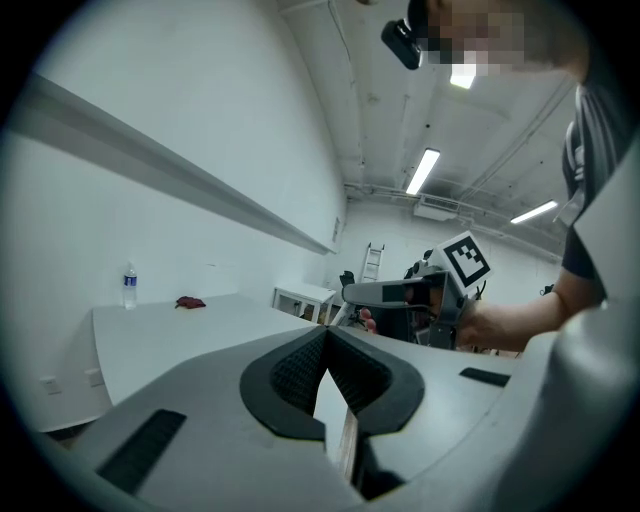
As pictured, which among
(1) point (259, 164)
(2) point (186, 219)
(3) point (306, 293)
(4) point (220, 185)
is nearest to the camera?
(2) point (186, 219)

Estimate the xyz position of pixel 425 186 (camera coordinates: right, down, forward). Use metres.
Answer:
(2.368, -1.563, 2.862)

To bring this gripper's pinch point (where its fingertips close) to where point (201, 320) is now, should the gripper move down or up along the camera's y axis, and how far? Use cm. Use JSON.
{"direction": "down", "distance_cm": 26.8}

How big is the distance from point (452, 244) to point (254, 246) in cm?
129.2

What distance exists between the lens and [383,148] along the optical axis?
2126 mm

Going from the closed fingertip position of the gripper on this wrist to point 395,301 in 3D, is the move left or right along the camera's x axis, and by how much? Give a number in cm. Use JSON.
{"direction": "right", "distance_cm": 7.9}

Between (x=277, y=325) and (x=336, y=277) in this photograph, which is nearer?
(x=277, y=325)

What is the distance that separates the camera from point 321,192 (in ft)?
6.65

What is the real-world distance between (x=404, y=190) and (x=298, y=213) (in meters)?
2.68

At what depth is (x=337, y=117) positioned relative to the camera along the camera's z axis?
1590 millimetres

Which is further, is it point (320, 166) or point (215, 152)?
point (320, 166)

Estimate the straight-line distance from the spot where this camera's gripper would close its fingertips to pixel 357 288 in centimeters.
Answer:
8.9

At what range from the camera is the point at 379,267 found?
3608 mm

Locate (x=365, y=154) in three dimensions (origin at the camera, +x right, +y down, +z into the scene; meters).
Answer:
(0.799, -1.822, 2.378)

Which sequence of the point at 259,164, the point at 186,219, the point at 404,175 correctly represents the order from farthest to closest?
the point at 404,175 → the point at 259,164 → the point at 186,219

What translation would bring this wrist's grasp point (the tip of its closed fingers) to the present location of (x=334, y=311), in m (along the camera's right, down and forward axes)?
(0.317, 1.340, 3.464)

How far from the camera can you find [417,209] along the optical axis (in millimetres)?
3182

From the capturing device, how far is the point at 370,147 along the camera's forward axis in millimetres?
2180

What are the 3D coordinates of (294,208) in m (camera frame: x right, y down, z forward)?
(-0.260, -0.454, 1.419)

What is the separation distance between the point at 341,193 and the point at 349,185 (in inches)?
14.17

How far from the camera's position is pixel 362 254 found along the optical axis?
3832mm

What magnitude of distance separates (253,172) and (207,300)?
865 millimetres

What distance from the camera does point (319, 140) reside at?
1606 mm

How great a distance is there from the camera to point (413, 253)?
3.52 meters

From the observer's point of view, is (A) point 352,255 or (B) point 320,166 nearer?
(B) point 320,166

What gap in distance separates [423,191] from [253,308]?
13.145 feet

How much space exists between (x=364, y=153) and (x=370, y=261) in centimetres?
246.6
